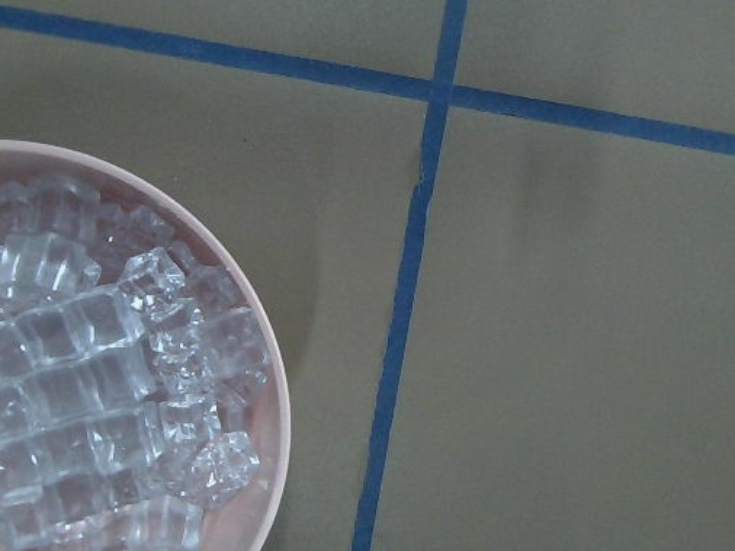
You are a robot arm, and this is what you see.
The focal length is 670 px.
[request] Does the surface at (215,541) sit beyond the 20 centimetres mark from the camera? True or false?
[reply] True
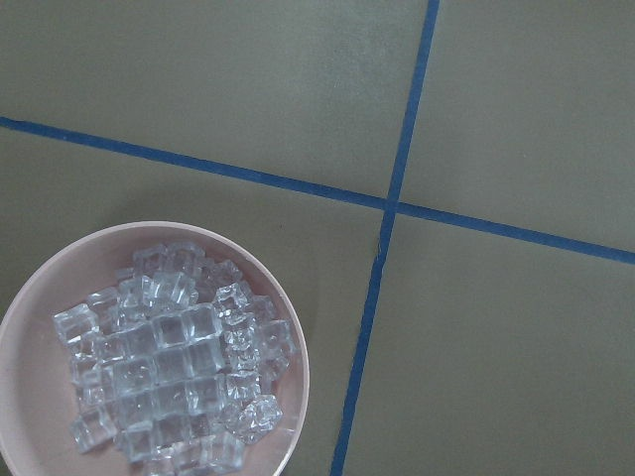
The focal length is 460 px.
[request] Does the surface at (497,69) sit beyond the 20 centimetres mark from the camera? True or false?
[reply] True
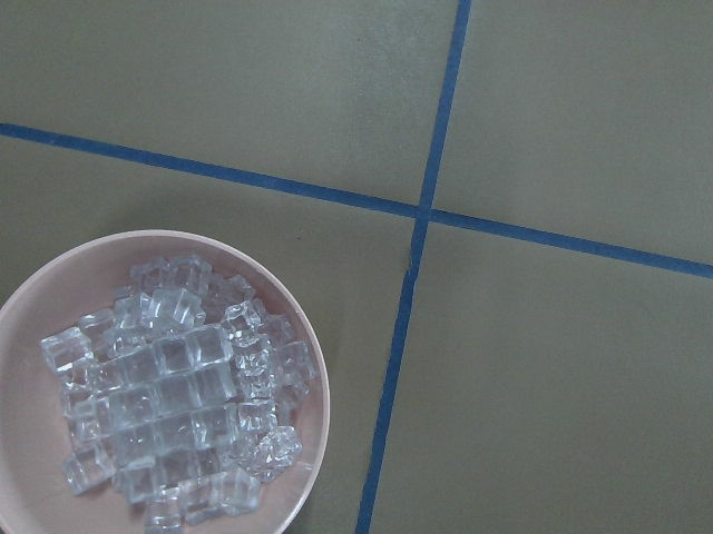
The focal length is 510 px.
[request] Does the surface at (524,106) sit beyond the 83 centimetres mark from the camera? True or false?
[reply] False
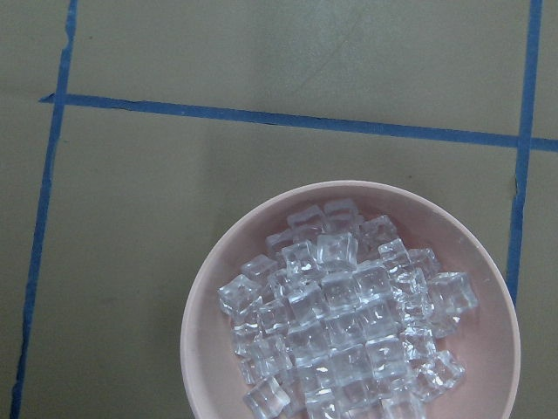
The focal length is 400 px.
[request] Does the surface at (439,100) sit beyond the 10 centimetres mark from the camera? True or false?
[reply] True
